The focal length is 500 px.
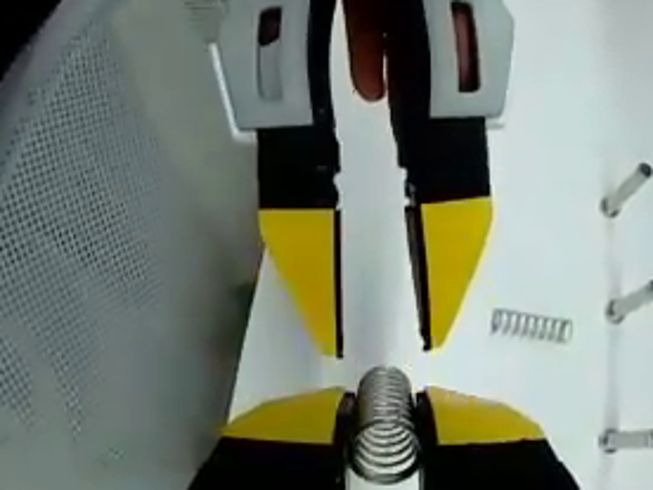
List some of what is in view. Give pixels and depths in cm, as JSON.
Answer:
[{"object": "loose spring", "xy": [531, 325], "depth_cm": 30.2}]

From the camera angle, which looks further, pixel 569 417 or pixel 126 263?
pixel 126 263

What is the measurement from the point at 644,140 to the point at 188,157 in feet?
1.192

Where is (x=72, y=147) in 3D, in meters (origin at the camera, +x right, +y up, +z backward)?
(-0.146, 0.050, -0.256)

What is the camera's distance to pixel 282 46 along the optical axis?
0.418ft

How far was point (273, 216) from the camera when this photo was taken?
0.446 feet

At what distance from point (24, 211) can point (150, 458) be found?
20.8 cm

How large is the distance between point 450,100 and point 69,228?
23.4 cm

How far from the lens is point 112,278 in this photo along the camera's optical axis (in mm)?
307

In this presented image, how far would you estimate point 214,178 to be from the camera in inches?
14.69

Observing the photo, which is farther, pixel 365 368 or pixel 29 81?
pixel 365 368

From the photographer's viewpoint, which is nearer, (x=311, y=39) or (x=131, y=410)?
(x=311, y=39)

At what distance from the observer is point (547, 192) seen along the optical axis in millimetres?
336

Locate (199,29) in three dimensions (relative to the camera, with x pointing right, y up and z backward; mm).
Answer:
(-89, 144, -312)

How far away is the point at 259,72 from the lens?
0.129 m

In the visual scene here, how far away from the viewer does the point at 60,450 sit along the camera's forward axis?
0.820ft

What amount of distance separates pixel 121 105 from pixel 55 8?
0.079 m

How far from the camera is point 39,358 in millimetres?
249
